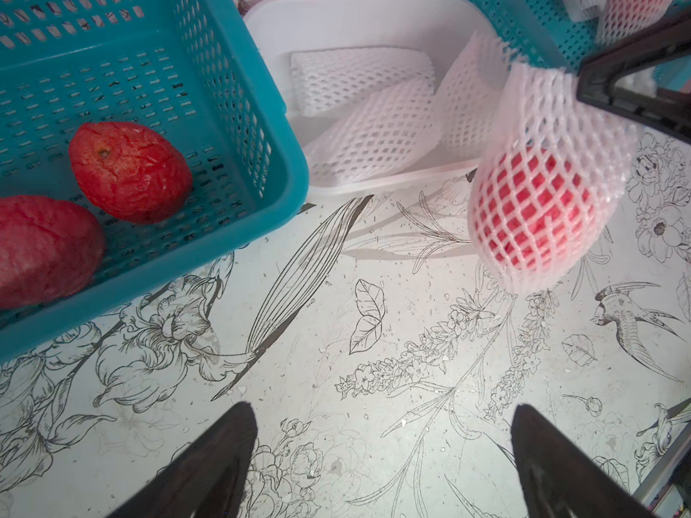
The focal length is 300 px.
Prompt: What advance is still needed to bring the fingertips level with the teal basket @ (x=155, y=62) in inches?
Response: 9.9

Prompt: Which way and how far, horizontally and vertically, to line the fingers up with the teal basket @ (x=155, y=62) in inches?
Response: left: 8.3, then up: 4.5

